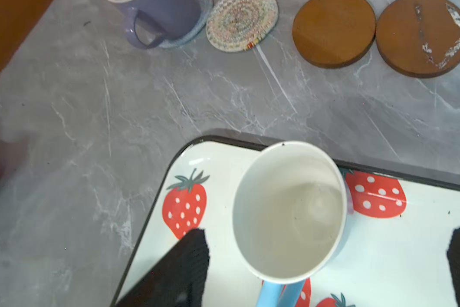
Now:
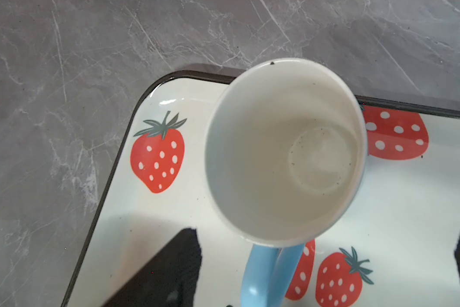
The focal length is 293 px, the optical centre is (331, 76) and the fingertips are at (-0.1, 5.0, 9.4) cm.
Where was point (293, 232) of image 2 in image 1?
[293, 273]
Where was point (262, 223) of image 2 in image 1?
[270, 265]
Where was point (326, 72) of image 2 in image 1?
[323, 153]
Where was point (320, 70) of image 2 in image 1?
[319, 151]
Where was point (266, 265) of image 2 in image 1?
[273, 299]
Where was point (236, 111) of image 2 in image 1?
[255, 180]
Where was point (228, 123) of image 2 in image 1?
[249, 190]
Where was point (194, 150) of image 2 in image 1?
[214, 203]
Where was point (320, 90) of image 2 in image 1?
[319, 163]
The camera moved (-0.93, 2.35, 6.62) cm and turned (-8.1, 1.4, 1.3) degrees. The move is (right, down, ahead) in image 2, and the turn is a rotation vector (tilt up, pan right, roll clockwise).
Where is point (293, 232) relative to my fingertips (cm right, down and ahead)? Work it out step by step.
In image 1: (293, 273)
Lens distortion: small, but non-square pixels can throw off triangulation
Depth by eye ≈ 13.6 cm
Right of the camera ≈ -1.8 cm
Down from the camera ≈ 6.8 cm
Offset = (right, down, depth) - fingertips = (-1.8, 6.8, 13.6) - (-0.1, 5.0, 9.4) = (-1.7, 1.8, 4.2) cm
Would closing now pinch that exact spot? no
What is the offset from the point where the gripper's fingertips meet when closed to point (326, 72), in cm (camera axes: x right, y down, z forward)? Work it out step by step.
In image 1: (323, 153)
Lens distortion: small, but non-square pixels can throw off triangulation
Depth by eye ≈ 14.7 cm
Right of the camera = (x - centre x) · depth / focal length = (326 - 331) · 14.7 / 293 = -0.3 cm
Down from the camera = (y - centre y) · depth / focal length = (72 - 76) · 14.7 / 293 = -0.2 cm
Offset = (right, down, depth) - fingertips = (-0.3, -0.2, 14.7) - (-0.1, 5.0, 9.4) = (-0.2, -5.2, 5.3) cm
Would closing now pinch that exact spot? no
